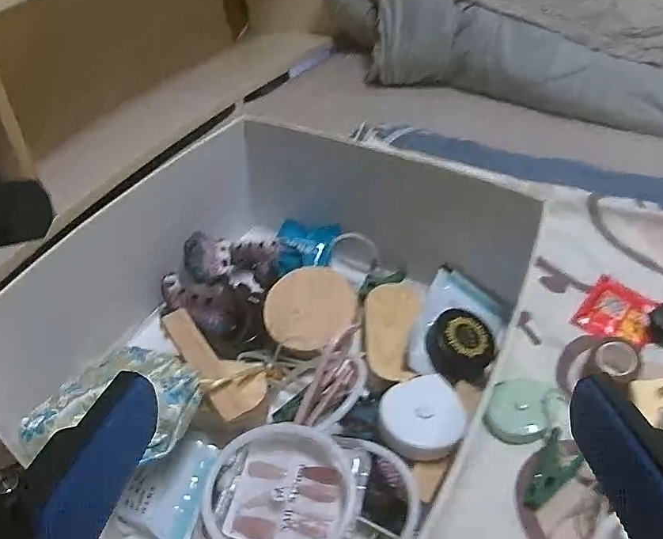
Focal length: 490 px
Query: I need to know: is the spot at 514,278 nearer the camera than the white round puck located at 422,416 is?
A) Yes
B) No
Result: B)
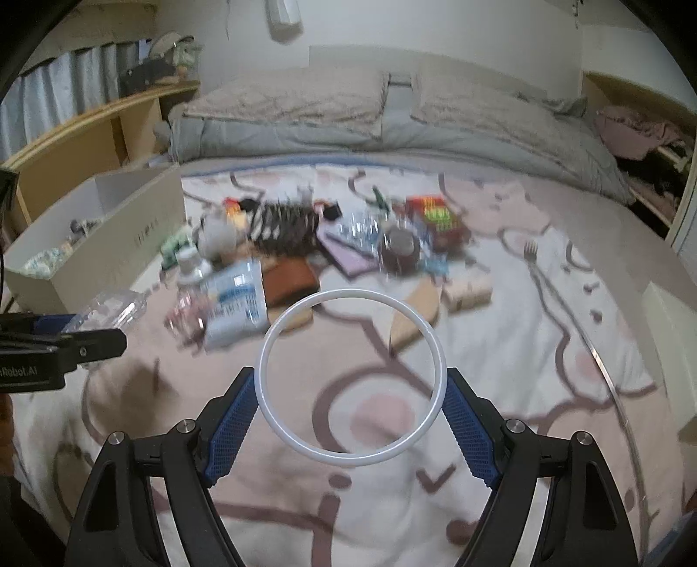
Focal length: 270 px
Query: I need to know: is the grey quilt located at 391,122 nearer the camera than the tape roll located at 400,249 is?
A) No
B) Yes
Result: A)
